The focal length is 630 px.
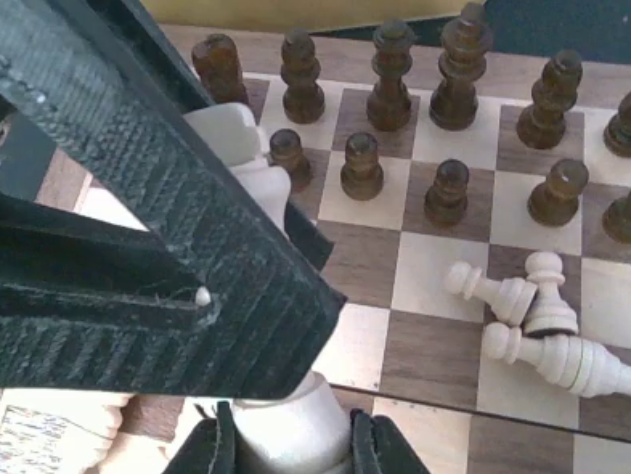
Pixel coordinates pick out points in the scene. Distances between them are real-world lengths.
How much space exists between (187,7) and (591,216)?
18.6 centimetres

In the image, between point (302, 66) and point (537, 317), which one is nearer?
point (537, 317)

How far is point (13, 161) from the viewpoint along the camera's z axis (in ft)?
0.921

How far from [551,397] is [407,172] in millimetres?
92

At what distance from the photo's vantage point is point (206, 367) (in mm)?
75

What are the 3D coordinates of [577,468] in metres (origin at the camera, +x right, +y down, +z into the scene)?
(0.078, 0.069, 0.192)

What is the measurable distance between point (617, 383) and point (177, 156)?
0.170m

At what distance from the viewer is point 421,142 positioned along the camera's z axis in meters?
0.243

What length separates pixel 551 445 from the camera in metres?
0.195

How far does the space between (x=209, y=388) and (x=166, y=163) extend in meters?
0.028

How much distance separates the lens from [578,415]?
7.81 inches

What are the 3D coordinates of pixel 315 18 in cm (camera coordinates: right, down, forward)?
(0.0, -10.0, 28.8)

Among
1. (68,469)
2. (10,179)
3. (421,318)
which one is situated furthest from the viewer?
(10,179)

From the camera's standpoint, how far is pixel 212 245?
7.0cm

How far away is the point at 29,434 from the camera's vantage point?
0.206m

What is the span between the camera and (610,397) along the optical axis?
7.87 inches

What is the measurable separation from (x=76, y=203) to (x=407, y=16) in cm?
17.0

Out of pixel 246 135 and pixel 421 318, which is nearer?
pixel 246 135

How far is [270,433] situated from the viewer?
0.084 meters

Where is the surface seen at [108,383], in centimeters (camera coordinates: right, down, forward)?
(-2.4, 1.7, 7.3)

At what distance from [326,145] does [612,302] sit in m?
0.114

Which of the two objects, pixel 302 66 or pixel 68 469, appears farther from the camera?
pixel 302 66

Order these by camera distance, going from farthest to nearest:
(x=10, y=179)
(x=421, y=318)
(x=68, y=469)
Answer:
1. (x=10, y=179)
2. (x=421, y=318)
3. (x=68, y=469)
